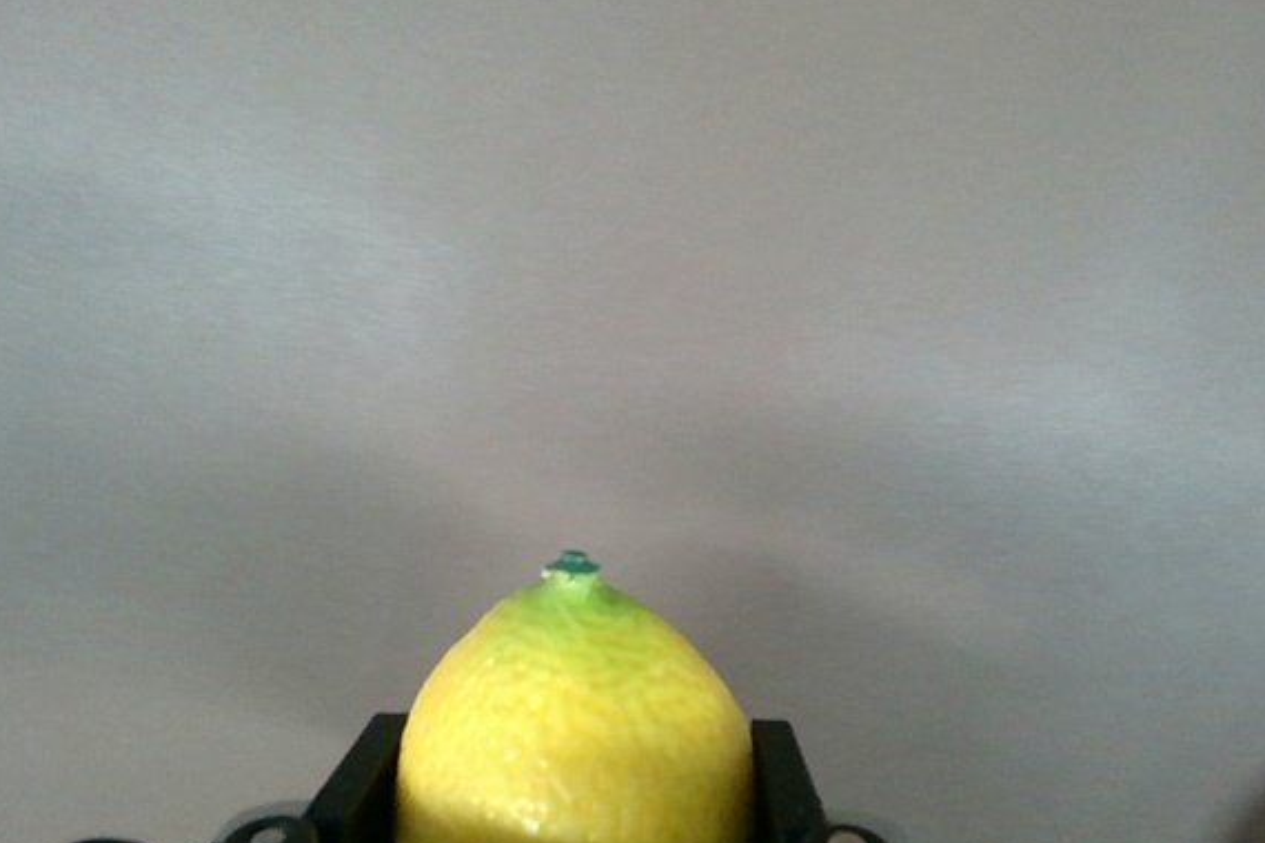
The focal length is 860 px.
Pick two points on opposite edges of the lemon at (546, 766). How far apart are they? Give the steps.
True size ~ 5.4 cm
Edge pixels: (400, 766), (751, 766)
Size in pixels = 751 - 400 = 351 px
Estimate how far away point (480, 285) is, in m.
0.249
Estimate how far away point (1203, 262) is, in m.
0.257
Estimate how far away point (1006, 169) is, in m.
0.251
